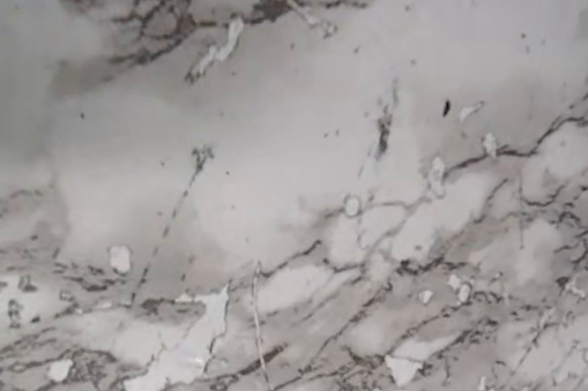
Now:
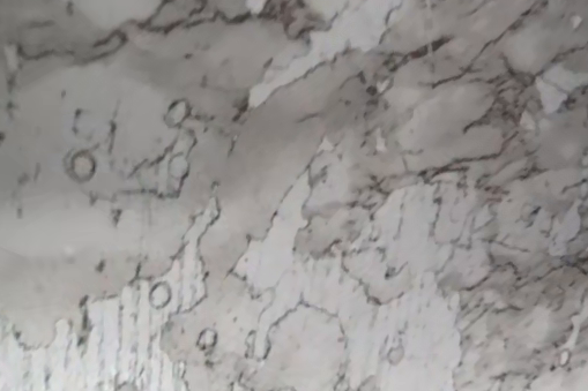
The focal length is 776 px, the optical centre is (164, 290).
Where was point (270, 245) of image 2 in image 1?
out of view
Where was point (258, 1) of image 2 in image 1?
[61, 369]
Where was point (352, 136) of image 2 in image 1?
out of view
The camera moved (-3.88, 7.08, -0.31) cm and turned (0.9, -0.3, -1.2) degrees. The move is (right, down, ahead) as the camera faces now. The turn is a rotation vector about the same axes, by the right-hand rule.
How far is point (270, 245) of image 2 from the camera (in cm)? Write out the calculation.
In image 1: out of view, so can't triangulate
Depth by eye ≈ 17.2 cm
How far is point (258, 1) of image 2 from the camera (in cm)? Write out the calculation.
In image 1: (61, 369)
Lens distortion: small, but non-square pixels can throw off triangulation
Depth by eye ≈ 15.6 cm
